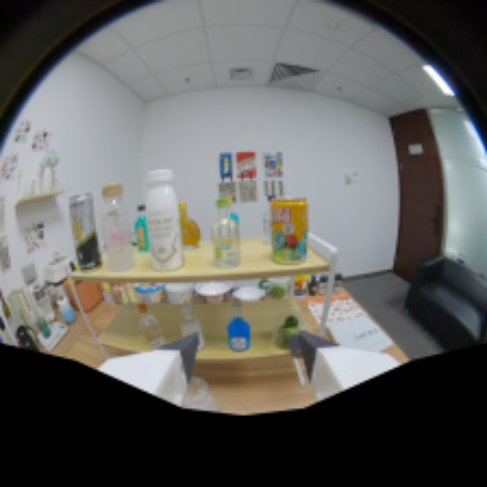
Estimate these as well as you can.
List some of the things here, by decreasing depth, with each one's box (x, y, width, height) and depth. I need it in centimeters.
- white bowl: [233, 287, 32, 15], 74.7 cm
- white bowl: [196, 280, 37, 18], 74.0 cm
- clear glass bottle: [178, 202, 22, 48], 36.9 cm
- clear glass bottle: [135, 204, 15, 48], 36.3 cm
- blue bottle: [226, 304, 24, 48], 30.2 cm
- clear glass bottle: [180, 304, 24, 46], 30.0 cm
- clear glass bottle: [137, 302, 28, 48], 29.6 cm
- clear glass bottle: [211, 198, 30, 69], 26.0 cm
- clear glass bottle: [102, 185, 33, 87], 25.2 cm
- yellow beverage can: [272, 198, 37, 65], 24.8 cm
- white bottle: [146, 170, 39, 100], 24.4 cm

